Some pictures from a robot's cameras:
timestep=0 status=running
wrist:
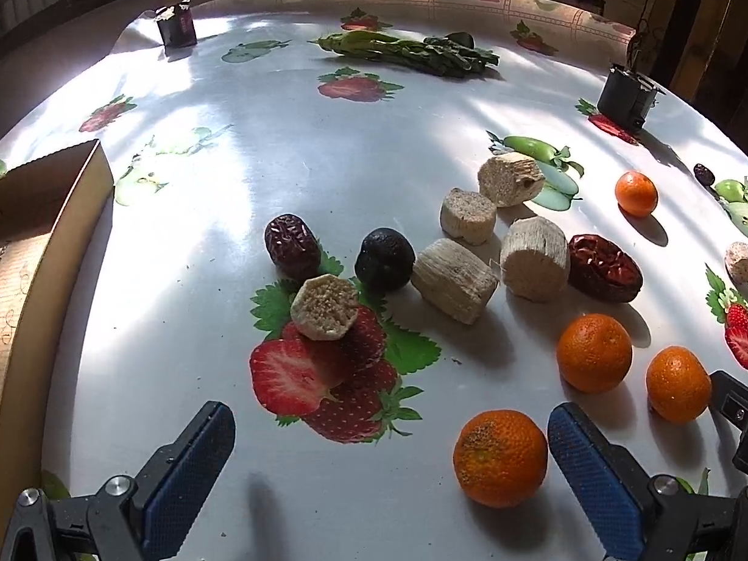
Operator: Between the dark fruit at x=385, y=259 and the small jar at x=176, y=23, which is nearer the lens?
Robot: dark fruit
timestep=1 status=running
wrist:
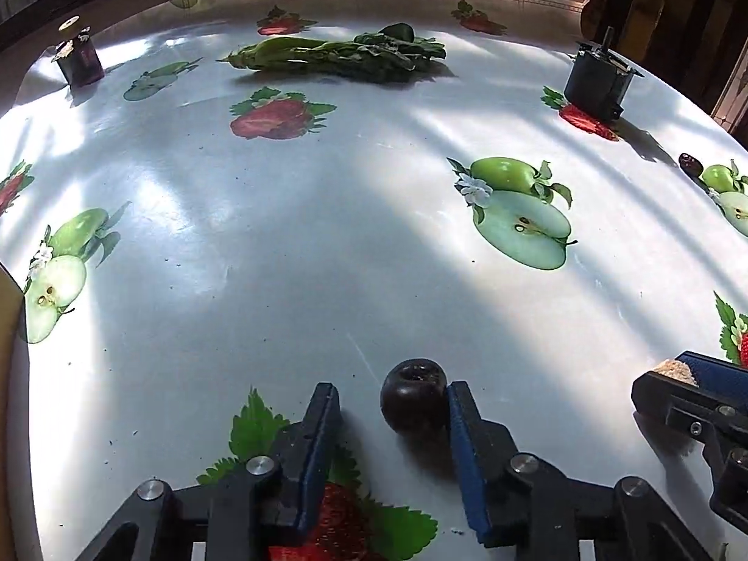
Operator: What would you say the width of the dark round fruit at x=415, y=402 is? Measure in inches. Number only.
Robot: 0.8
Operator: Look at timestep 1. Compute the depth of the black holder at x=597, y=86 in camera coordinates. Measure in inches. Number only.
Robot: 10.5
